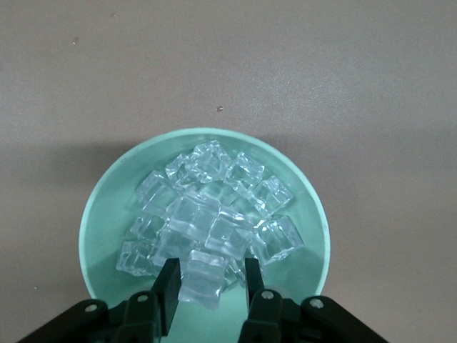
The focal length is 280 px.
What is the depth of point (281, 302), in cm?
11.3
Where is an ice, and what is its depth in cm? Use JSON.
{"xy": [245, 171], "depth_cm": 16.2}
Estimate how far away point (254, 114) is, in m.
0.189
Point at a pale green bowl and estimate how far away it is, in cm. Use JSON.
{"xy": [298, 276], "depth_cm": 16.1}
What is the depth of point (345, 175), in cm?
19.5
